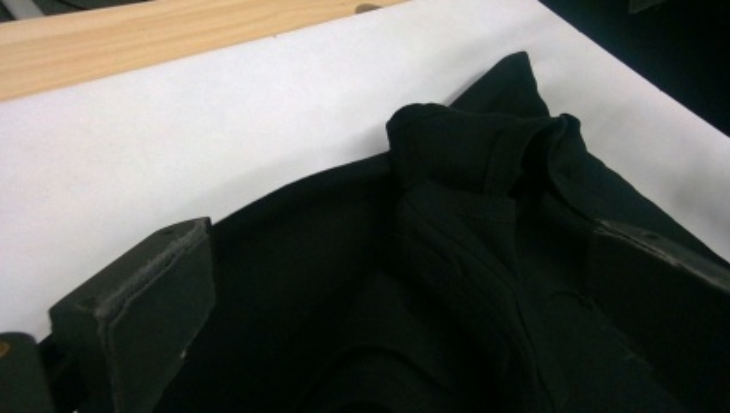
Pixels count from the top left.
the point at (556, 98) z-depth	38 centimeters
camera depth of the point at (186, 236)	8 centimeters
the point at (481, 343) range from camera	17 centimeters
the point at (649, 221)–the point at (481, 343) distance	23 centimeters
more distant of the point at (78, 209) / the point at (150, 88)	the point at (150, 88)
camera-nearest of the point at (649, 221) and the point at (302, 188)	the point at (302, 188)
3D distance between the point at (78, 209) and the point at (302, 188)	11 centimeters
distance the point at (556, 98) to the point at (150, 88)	36 centimeters
